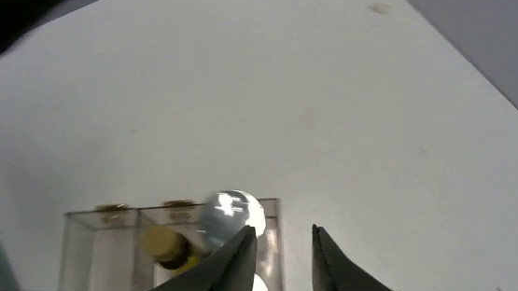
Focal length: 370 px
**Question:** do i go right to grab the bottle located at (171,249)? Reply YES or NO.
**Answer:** NO.

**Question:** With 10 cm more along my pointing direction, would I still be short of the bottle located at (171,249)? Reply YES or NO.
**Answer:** NO.

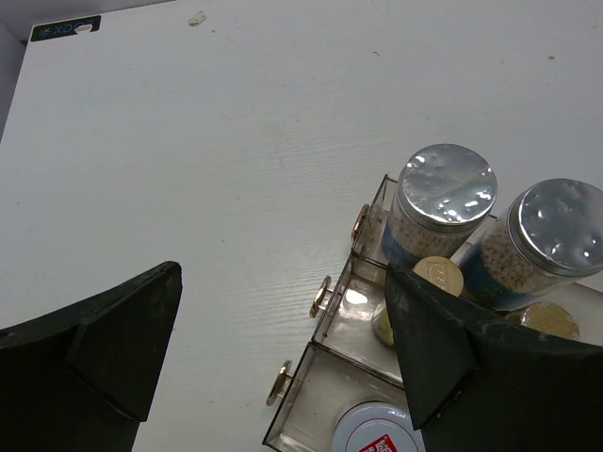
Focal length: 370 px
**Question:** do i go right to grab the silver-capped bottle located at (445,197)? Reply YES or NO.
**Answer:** YES.

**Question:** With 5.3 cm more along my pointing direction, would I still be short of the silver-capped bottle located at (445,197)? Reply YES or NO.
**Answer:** YES.

